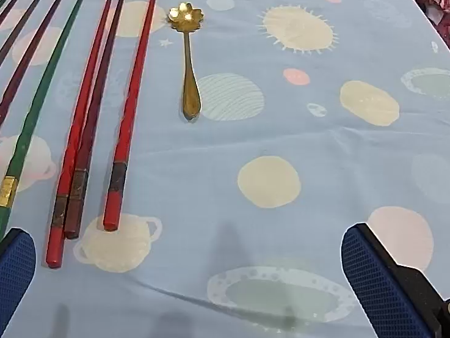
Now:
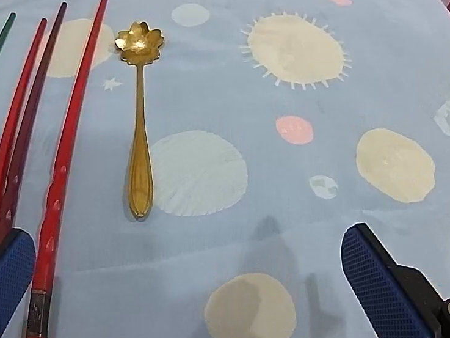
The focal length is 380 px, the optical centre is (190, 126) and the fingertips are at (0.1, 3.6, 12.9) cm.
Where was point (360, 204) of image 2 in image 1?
[343, 123]
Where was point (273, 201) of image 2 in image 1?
[282, 116]
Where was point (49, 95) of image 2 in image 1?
[119, 48]
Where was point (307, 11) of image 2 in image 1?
[307, 5]
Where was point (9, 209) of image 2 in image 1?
[93, 117]
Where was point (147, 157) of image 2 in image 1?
[195, 86]
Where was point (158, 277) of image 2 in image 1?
[204, 158]
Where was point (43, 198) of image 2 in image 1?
[119, 110]
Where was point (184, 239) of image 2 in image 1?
[222, 135]
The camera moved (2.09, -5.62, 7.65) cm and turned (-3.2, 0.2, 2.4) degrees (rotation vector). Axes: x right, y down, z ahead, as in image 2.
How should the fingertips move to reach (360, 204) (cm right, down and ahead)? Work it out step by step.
Same point in image 1: (343, 123)
Lens distortion: too large to triangulate
Depth by eye ~ 16.4 cm
Right of the camera ~ 8.0 cm
Down from the camera ~ 3.7 cm
Offset = (right, down, depth) - fingertips = (8.0, 3.7, 16.4) - (0.1, 3.6, 12.9) = (7.9, 0.1, 3.5) cm
Would the fingertips close on that exact spot? no
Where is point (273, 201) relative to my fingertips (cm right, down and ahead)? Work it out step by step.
Same point in image 1: (282, 116)
Lens distortion: small
Corrected for the turn = (282, 116) rotated by (3.2, -0.2, -2.4) degrees = (280, 91)
Disparity in y = 91 - 201 = -110 px
Pixels from centre = 91 - 126 = -35 px
Depth = (focal length * move down - pixels from centre * move ahead) / disparity = (380 * (-5.62) - (-35) * 7.65) / (-110) = (-2135.6 - (-267.75)) / (-110) = -1867.85 / (-110) = 17.0 cm
Right of the camera ~ 3.8 cm
Down from the camera ~ 3.5 cm
Offset = (right, down, depth) - fingertips = (3.8, 3.5, 17.0) - (0.1, 3.6, 12.9) = (3.7, -0.1, 4.1) cm
Would the fingertips close on that exact spot? no
